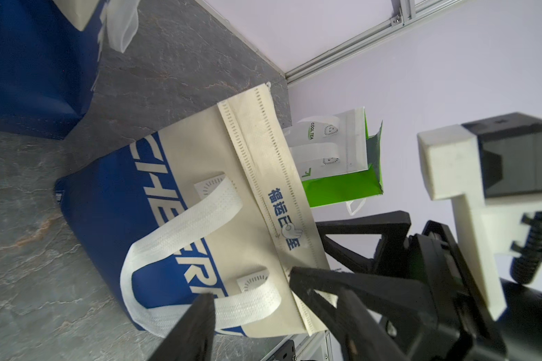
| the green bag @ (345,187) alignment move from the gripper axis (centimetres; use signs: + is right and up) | (11.9, -9.8) |
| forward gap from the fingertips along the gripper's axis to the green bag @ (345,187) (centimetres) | 26.1 |
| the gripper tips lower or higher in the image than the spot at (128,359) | higher |
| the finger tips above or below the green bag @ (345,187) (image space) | below |
